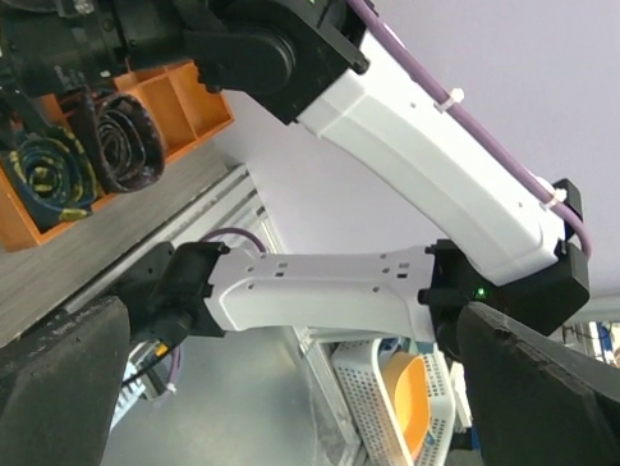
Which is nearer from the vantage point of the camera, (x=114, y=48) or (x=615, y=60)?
(x=114, y=48)

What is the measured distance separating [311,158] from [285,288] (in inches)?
13.84

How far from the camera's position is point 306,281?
450 mm

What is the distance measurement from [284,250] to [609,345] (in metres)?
0.571

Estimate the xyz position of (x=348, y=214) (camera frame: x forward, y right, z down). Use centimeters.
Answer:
(79.2, 5.4, -2.6)

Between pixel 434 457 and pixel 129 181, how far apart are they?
786mm

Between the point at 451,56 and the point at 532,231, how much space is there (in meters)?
0.358

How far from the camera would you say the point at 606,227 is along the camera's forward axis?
66.8cm

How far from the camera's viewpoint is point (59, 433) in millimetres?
104

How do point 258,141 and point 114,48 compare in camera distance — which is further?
point 258,141

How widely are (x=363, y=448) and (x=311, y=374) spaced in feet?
0.704

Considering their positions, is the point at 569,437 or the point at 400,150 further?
the point at 400,150

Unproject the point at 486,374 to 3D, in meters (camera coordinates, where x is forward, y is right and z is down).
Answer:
(0.125, 0.040, 0.032)

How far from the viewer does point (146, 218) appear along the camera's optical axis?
638mm

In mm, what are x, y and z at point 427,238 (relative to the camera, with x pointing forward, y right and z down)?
(762, 161, 8)

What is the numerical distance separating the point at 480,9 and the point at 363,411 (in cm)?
64.5

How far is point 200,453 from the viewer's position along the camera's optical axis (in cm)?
64.5

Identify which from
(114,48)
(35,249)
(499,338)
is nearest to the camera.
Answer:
(499,338)

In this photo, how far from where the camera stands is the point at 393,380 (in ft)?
2.905

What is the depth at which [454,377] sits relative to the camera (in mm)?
1165

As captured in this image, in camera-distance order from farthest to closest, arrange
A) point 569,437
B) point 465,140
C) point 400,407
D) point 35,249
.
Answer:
point 400,407
point 35,249
point 465,140
point 569,437

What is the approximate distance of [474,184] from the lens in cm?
32.2

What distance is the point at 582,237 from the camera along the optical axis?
1.202ft
